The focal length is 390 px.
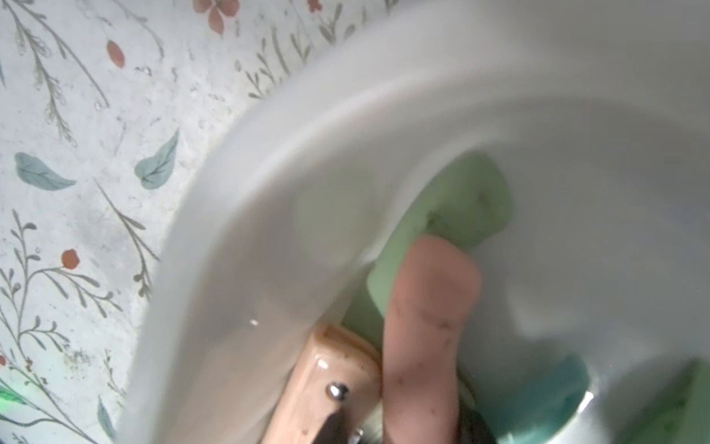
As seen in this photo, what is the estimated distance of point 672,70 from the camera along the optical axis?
69 mm

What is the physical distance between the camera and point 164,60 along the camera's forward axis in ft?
0.405

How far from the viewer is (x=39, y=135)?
157 mm

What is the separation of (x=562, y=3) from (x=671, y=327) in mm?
71

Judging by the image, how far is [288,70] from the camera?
10.7 centimetres

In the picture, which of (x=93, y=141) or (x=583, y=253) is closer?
(x=583, y=253)

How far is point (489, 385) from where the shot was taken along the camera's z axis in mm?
104

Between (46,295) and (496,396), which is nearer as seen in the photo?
(496,396)

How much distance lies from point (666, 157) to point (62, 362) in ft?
0.793

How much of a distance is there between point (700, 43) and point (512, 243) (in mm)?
53

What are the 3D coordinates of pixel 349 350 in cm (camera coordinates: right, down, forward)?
(-0.1, 2.7, 9.0)

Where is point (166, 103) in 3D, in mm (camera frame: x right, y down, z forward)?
(-57, -34, 128)

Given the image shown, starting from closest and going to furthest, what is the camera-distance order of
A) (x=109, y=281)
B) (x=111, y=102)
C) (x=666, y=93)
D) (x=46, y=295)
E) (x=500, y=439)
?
(x=666, y=93) < (x=500, y=439) < (x=111, y=102) < (x=109, y=281) < (x=46, y=295)

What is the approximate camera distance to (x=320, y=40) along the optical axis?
0.329ft

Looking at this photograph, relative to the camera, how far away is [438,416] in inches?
3.31

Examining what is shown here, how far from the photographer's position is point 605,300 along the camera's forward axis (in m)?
0.084

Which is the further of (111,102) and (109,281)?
(109,281)

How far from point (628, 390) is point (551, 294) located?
2.9cm

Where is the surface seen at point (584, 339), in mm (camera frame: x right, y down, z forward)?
(57, 27, 89)

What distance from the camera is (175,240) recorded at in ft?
0.466

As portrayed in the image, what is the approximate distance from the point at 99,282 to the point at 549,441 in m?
0.169

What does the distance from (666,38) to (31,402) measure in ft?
0.958

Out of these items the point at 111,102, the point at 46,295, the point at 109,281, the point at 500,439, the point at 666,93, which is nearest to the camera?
the point at 666,93
